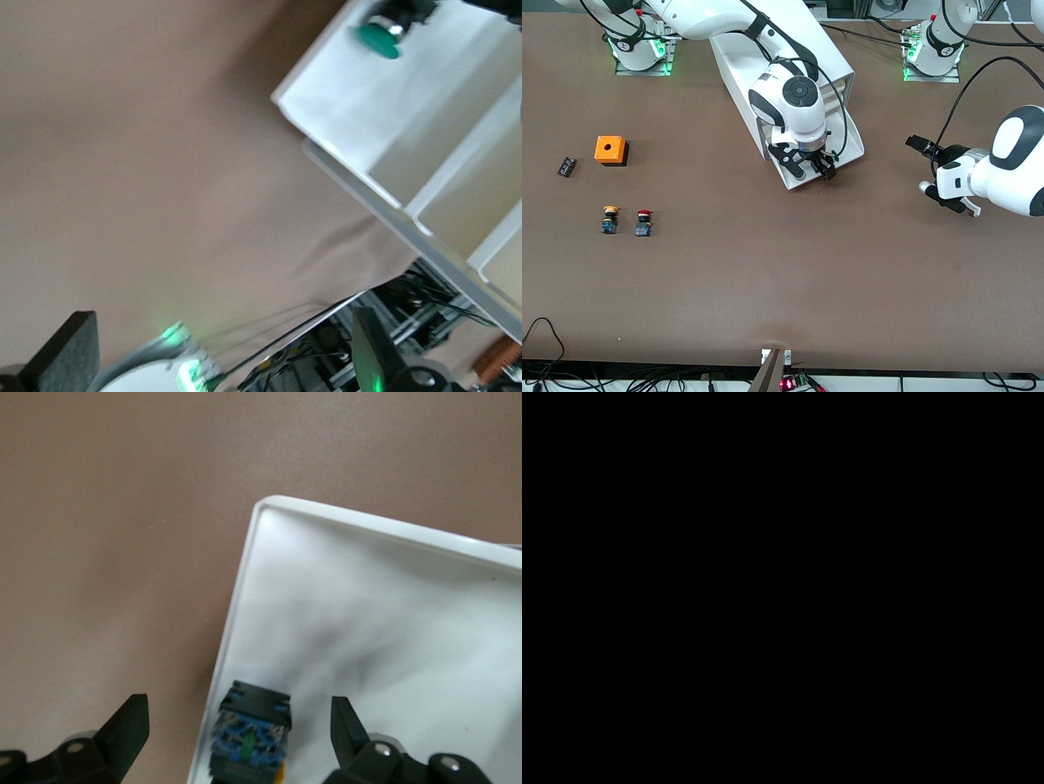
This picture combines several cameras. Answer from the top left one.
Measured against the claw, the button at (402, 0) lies right.
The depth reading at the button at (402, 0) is 335 mm.
